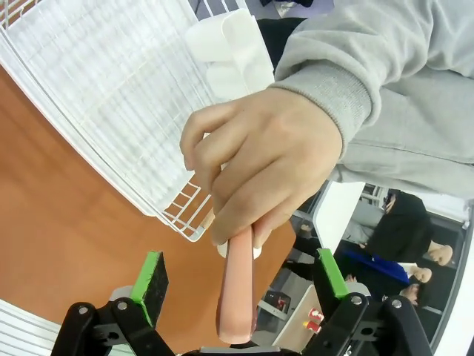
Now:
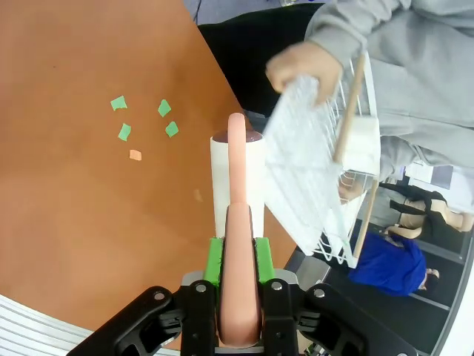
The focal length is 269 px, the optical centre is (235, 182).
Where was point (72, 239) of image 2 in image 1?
[68, 243]
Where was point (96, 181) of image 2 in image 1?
[93, 186]
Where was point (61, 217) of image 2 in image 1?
[58, 221]
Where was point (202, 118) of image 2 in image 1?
hidden
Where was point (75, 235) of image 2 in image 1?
[72, 239]
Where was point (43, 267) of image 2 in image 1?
[40, 270]
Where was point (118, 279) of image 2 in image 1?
[114, 283]
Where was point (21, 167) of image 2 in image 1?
[19, 171]
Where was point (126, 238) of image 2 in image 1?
[121, 242]
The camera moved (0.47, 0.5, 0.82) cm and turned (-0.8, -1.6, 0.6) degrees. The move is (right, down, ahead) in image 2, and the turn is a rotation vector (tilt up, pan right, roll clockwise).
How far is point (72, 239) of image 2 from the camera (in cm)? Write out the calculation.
Same point in image 1: (68, 243)
Lens distortion: too large to triangulate
Depth by eye: about 38.0 cm
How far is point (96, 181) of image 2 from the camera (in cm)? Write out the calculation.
Same point in image 1: (93, 186)
Lens distortion: too large to triangulate
Depth by eye: about 39.6 cm
